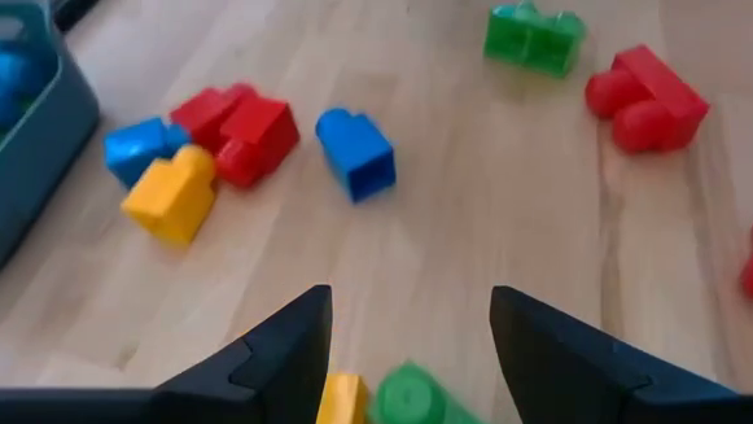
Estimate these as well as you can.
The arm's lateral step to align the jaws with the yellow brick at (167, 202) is 12.7 cm to the left.
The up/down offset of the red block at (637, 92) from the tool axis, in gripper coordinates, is 5.2 cm up.
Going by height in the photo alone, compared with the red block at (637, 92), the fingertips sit lower.
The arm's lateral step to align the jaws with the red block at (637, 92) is 15.0 cm to the right.
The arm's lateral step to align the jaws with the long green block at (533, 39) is 10.2 cm to the right.
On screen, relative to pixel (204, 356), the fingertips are higher.
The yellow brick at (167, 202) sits 23.8 cm from the camera.
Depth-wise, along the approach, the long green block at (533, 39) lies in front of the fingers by 22.5 cm.
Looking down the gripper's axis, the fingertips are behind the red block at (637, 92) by 17.0 cm.
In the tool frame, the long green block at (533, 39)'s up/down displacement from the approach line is 8.6 cm up.
